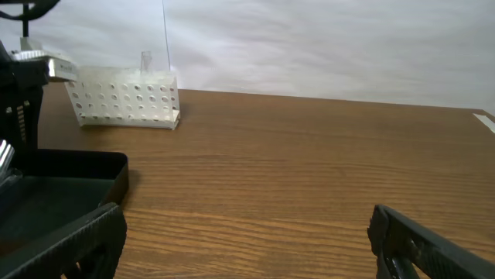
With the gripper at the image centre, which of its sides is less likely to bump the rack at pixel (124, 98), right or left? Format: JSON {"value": "right"}
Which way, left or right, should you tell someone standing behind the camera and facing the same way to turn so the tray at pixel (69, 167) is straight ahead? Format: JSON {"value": "left"}
